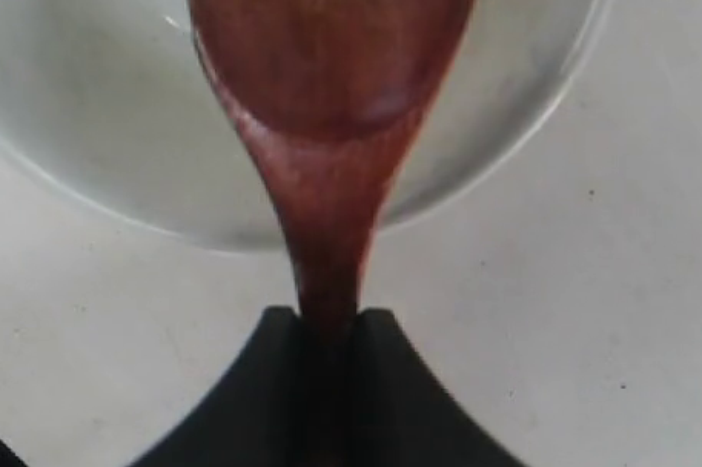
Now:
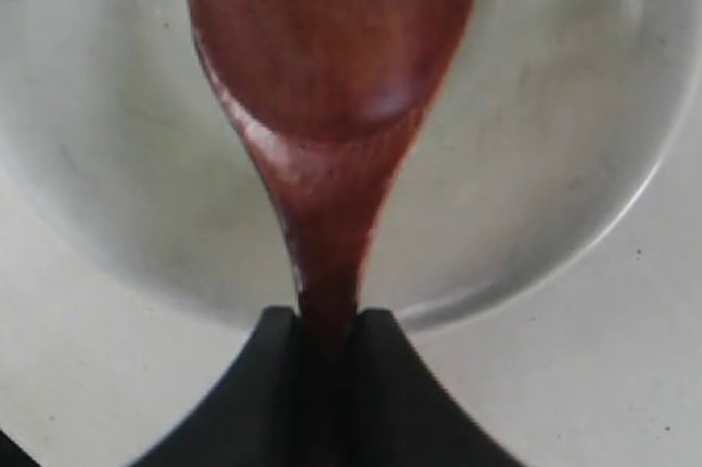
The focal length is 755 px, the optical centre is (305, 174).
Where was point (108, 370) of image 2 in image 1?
[46, 314]
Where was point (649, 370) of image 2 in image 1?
[598, 321]
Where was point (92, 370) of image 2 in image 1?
[30, 314]
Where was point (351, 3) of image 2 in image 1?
moved
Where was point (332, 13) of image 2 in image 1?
moved
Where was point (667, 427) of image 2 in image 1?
[617, 383]
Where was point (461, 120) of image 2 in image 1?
hidden
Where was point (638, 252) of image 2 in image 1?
[586, 193]
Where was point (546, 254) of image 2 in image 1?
[474, 160]
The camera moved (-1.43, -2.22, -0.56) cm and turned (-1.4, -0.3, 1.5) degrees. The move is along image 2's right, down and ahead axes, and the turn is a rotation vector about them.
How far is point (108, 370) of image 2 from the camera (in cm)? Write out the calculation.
In image 1: (46, 314)
Lens distortion: small
With the camera's turn undone = (46, 314) rotated by (1.4, 0.3, -1.5) degrees = (55, 301)
Parallax in y = 301 − 370 = -69 px
Pixels from centre = 301 − 174 = 127 px
Depth = (focal length × move down − pixels from centre × move ahead) ÷ parallax = (755 × (-2.22) − 127 × (-0.56)) ÷ (-69) = (-1676.1 − (-71.12)) ÷ (-69) = -1604.98 ÷ (-69) = 23.3 cm
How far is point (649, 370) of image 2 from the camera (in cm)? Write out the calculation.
In image 1: (598, 321)
Lens distortion: small
With the camera's turn undone = (598, 321) rotated by (1.4, 0.3, -1.5) degrees = (605, 294)
Parallax in y = 294 − 370 = -76 px
Pixels from centre = 294 − 174 = 120 px
Depth = (focal length × move down − pixels from centre × move ahead) ÷ parallax = (755 × (-2.22) − 120 × (-0.56)) ÷ (-76) = (-1676.1 − (-67.2)) ÷ (-76) = -1608.9 ÷ (-76) = 21.2 cm
